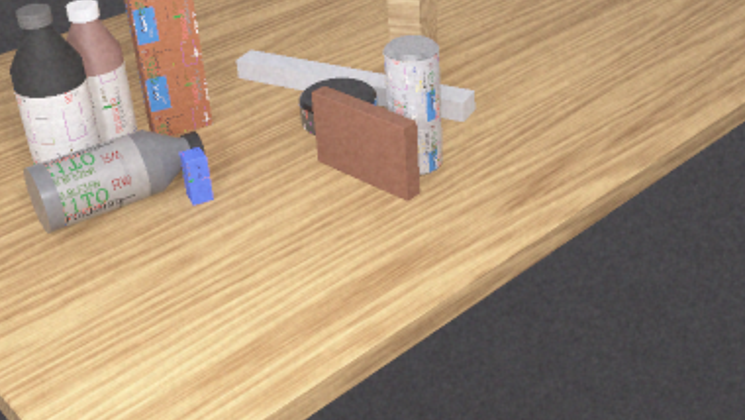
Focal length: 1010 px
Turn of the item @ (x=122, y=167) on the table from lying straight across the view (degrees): 33
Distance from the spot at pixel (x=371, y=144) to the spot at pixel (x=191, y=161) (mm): 172
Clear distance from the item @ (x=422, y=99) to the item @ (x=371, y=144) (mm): 12
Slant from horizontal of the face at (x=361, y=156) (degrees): 90
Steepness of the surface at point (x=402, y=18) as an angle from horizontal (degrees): 90
